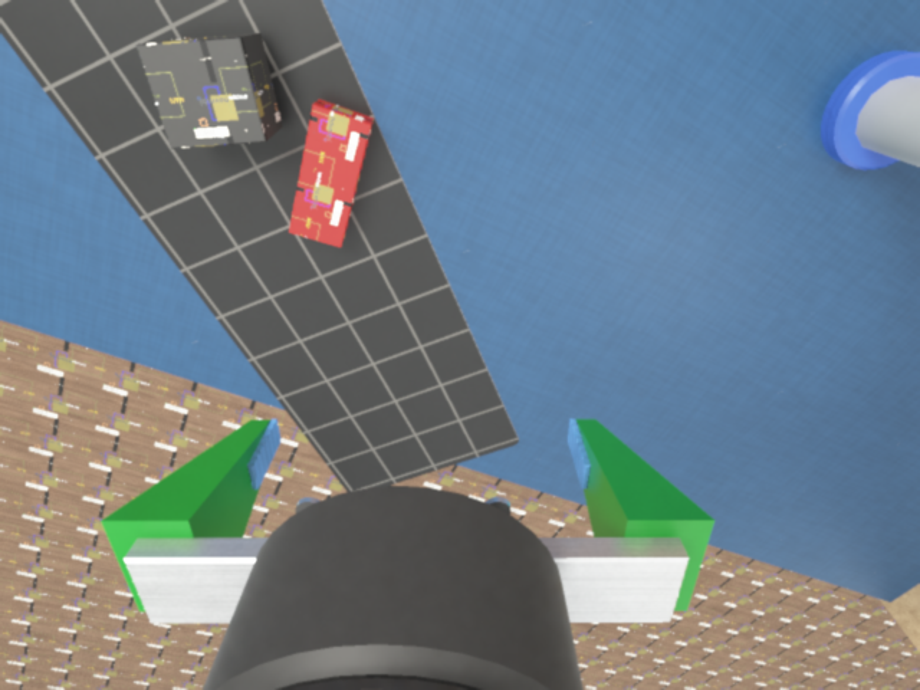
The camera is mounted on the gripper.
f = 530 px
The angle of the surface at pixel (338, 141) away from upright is 90 degrees.
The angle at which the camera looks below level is 57 degrees.
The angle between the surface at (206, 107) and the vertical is 90 degrees.
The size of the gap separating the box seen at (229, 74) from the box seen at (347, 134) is 0.9 in.
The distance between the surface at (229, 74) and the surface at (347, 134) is 3.5 in.
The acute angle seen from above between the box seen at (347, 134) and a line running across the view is 71 degrees.
